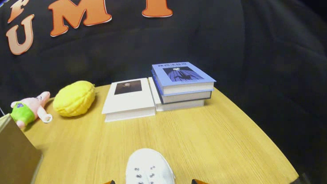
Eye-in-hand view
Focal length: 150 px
How far from the camera would you say the point at (50, 107) is?
Answer:
540 mm
How far from the camera would you say the black cloth wall at (131, 51) is?
Answer:
718 mm
How far from the camera would you say the light wooden desk at (220, 148) is?
Answer:
281 mm
